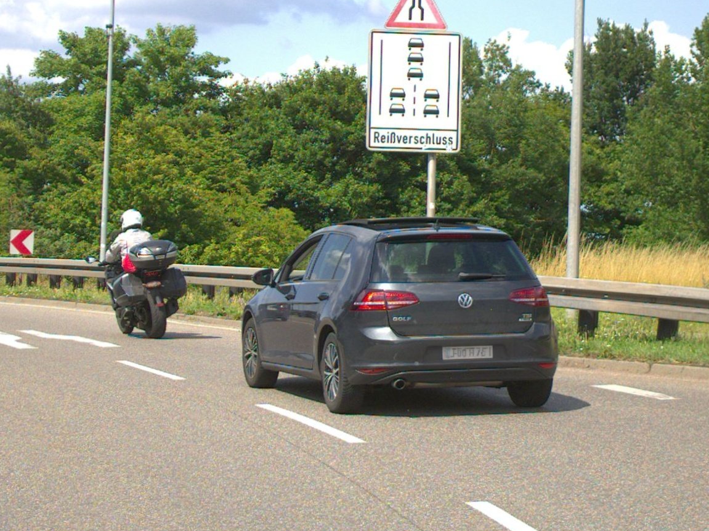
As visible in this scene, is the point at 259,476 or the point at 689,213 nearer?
the point at 259,476

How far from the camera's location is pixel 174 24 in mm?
73693

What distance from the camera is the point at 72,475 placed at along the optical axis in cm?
1253

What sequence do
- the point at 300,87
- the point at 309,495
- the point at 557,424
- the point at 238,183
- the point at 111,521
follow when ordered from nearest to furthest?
the point at 111,521
the point at 309,495
the point at 557,424
the point at 238,183
the point at 300,87

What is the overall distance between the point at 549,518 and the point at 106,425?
5.48 m

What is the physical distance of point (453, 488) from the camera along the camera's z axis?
11992mm

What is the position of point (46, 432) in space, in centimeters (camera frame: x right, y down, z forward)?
(-219, 118, 1495)

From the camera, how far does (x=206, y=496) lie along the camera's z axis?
1165cm

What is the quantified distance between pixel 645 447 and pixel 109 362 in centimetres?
933

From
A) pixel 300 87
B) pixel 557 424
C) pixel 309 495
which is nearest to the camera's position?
pixel 309 495

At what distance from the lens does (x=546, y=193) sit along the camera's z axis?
79146 millimetres

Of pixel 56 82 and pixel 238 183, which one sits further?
pixel 56 82

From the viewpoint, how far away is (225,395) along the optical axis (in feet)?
58.9

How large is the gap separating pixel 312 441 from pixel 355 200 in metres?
53.8

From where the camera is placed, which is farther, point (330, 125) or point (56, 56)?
point (56, 56)

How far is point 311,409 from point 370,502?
17.5 ft

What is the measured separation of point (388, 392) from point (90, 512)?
4590 mm

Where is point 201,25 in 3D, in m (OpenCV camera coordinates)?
(-5.48, -8.56, 75.51)

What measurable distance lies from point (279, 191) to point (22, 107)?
380 inches

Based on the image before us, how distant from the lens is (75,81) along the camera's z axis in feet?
248

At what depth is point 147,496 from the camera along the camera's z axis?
1158 centimetres

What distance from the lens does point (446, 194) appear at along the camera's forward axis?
7092 cm

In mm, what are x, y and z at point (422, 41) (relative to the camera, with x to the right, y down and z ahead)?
(906, -2971, 28174)
